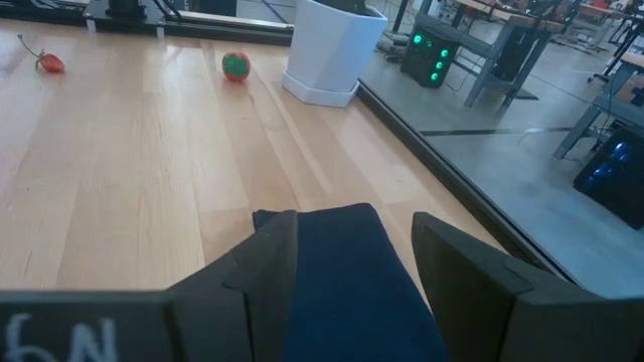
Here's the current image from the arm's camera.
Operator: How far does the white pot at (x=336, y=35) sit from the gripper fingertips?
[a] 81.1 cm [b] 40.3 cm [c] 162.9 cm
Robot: b
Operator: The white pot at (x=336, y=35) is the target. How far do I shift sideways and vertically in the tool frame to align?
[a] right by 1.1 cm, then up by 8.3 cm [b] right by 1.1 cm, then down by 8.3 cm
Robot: a
